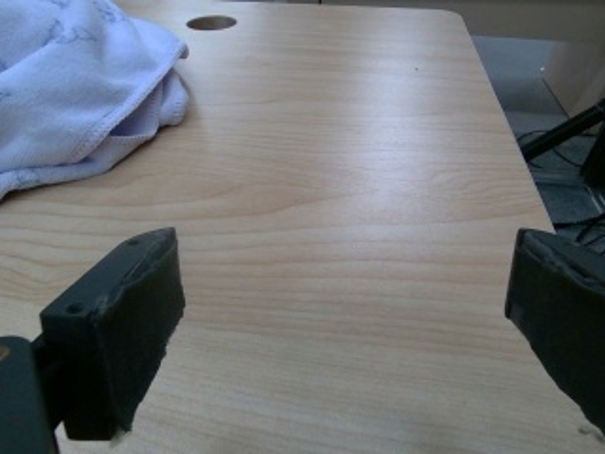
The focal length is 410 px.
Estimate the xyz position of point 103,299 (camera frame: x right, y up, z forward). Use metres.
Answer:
(-0.032, -0.012, 0.066)

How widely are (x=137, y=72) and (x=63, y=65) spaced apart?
0.038 metres

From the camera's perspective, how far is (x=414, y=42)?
37.1 centimetres

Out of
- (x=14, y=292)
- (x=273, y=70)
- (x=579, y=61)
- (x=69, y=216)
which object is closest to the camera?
(x=14, y=292)

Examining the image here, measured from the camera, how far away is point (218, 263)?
0.556 feet

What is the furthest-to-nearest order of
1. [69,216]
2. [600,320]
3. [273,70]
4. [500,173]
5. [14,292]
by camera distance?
[273,70] > [500,173] > [69,216] > [14,292] > [600,320]

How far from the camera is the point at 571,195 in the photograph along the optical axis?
1.393m

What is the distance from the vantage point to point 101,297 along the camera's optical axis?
0.219 ft

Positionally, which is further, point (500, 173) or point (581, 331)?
point (500, 173)

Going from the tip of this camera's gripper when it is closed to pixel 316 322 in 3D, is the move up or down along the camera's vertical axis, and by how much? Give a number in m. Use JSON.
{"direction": "down", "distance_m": 0.028}

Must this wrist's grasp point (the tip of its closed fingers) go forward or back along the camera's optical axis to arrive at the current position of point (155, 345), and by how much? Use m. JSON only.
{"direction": "back", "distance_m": 0.031}

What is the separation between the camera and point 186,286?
0.161 meters

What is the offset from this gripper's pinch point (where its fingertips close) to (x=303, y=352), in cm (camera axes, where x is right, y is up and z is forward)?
(-1.1, -3.6, 2.6)

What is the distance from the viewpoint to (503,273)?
0.537ft

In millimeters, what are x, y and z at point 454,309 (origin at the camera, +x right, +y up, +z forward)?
(57, -31, 151)

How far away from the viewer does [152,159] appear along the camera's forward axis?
22.7cm

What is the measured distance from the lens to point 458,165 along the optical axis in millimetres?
222

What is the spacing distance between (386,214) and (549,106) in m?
1.930

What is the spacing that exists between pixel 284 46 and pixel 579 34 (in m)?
1.324

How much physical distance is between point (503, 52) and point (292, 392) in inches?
102.67

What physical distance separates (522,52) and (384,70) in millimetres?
2393

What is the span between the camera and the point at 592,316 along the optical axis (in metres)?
0.069

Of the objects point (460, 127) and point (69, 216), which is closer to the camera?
point (69, 216)

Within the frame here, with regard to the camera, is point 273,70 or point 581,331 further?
point 273,70

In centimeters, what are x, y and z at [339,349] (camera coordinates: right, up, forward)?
(1.3, -4.1, 13.9)

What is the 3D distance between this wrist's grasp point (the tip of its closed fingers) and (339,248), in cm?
6.3

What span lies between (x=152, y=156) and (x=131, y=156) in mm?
12
